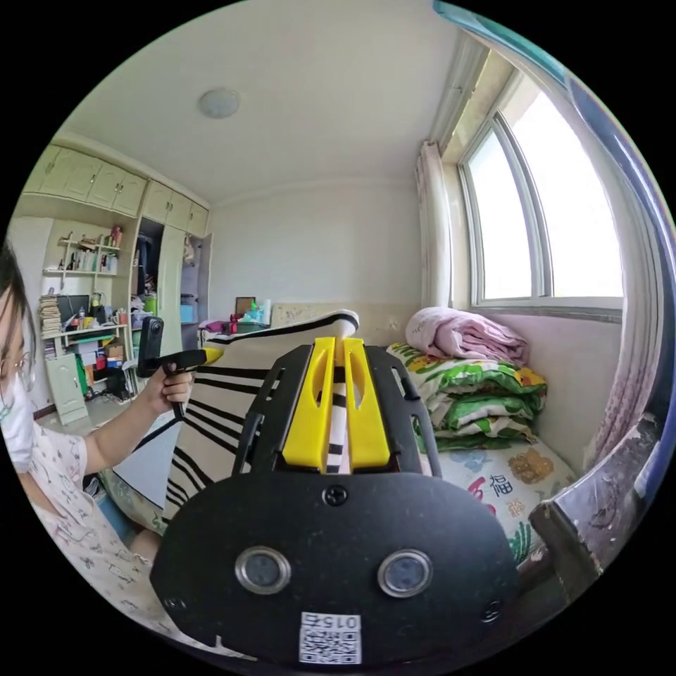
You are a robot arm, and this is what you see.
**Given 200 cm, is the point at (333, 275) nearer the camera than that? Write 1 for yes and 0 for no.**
0

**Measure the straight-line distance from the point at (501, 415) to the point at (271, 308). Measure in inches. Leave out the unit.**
145.2

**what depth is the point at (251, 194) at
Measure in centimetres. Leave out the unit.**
338.1

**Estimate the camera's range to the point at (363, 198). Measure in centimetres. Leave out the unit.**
303.8

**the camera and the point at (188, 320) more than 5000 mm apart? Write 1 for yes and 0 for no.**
0

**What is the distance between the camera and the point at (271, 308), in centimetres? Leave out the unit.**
364.1

